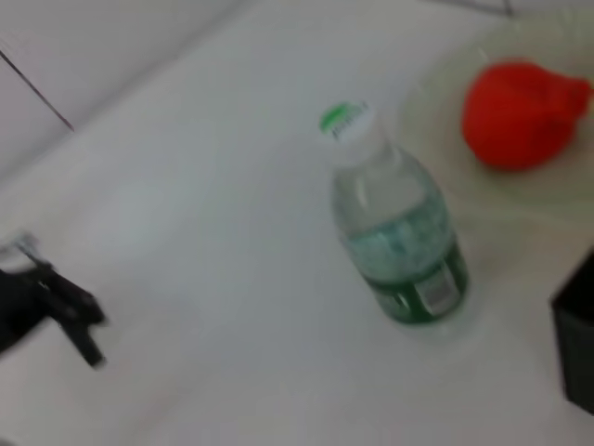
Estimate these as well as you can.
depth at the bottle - 28.4 centimetres
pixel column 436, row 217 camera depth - 29.1 centimetres
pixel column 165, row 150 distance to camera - 66.0 centimetres
